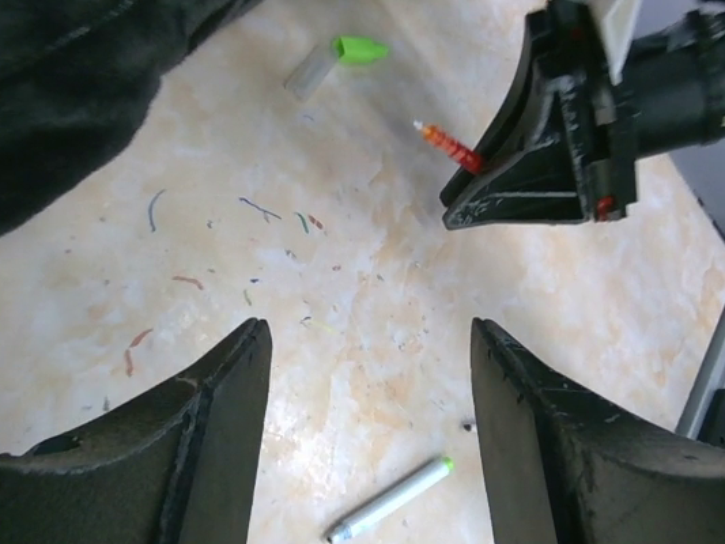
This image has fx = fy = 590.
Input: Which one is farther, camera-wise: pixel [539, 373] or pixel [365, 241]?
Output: pixel [365, 241]
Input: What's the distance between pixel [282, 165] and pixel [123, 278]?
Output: approx. 4.1 inches
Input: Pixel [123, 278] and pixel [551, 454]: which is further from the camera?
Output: pixel [123, 278]
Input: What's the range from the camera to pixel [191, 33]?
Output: approx. 7.6 inches
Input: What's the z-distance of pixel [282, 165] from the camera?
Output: approx. 12.7 inches
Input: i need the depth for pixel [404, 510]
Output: approx. 12.5 inches
